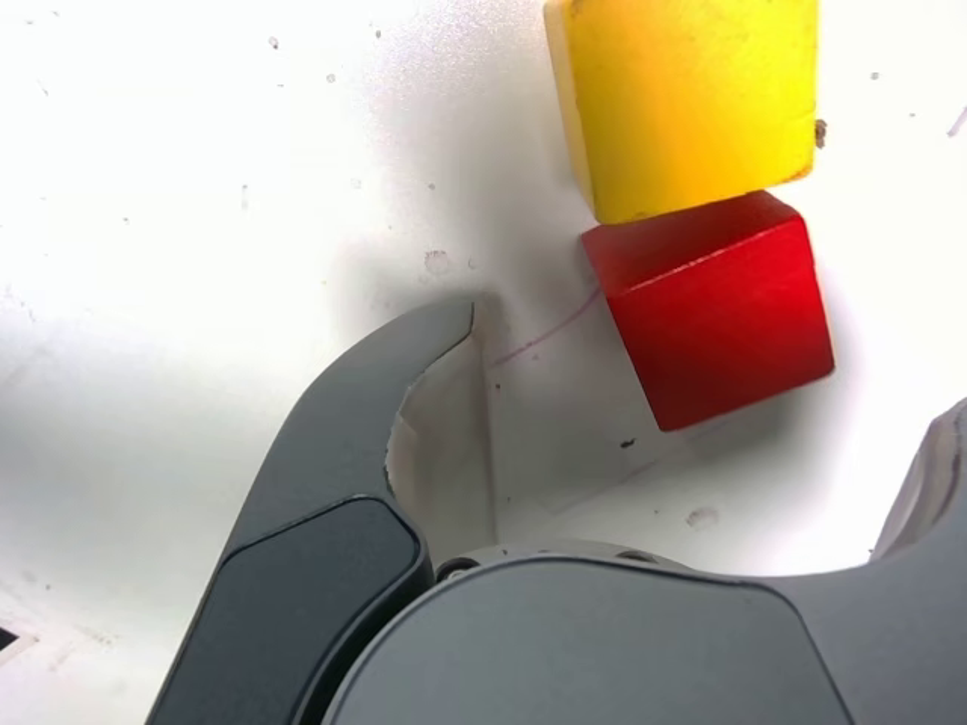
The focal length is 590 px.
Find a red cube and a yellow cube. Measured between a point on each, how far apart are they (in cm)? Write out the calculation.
Red cube: at (710, 310), depth ≈ 12.1 cm
Yellow cube: at (688, 98), depth ≈ 10.0 cm
Offset in the image plane ≈ 3.6 cm
Depth offset = 12.1 − 10.0 = 2.1 cm
Straight-line distance = √(offset in the image plane² + depth offset²) = √(3.6² + 2.1²) = 4.2 cm
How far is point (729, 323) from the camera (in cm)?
12.2
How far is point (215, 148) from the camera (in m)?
0.14
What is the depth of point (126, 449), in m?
0.20
